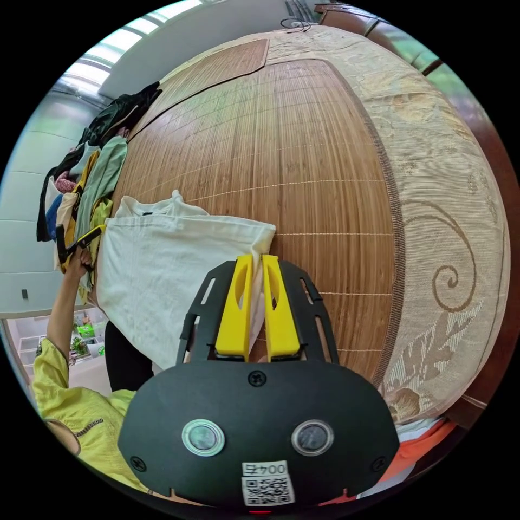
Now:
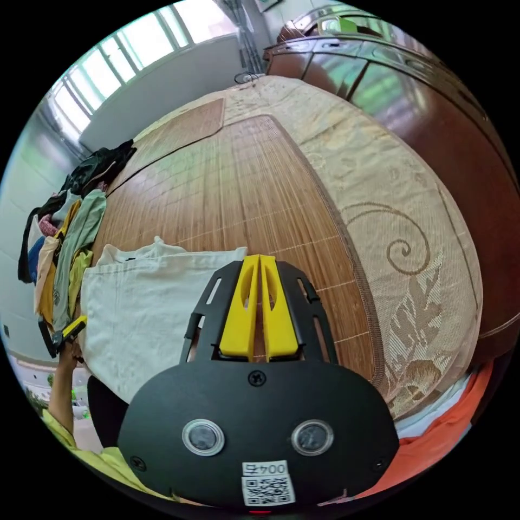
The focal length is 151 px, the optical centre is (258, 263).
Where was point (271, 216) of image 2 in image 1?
[316, 185]
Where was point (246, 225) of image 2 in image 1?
[282, 190]
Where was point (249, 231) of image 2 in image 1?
[285, 199]
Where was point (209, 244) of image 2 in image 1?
[234, 206]
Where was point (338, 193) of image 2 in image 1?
[405, 178]
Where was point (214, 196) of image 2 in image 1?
[246, 145]
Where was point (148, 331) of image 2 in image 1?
[163, 292]
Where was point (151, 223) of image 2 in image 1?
[171, 173]
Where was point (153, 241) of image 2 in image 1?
[170, 196]
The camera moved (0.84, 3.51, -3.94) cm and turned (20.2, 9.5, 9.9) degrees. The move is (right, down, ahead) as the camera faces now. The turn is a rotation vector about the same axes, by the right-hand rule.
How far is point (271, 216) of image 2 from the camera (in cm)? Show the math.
In image 1: (316, 185)
Lens distortion: too large to triangulate
Depth ≈ 23.6 cm
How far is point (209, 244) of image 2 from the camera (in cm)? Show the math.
In image 1: (234, 206)
Lens distortion: small
Corrected for the turn = (234, 206) rotated by (-20.2, -9.5, -9.9) degrees = (205, 267)
Disparity in y = 267 - 244 = 23 px
Pixels from centre = 267 - 263 = 4 px
Depth = (focal length · move down - pixels from centre · move ahead) / disparity = (151 · 3.51 - 4 · (-3.94)) / 23 = (530.01 - (-15.76)) / 23 = 545.77 / 23 = 23.7 cm
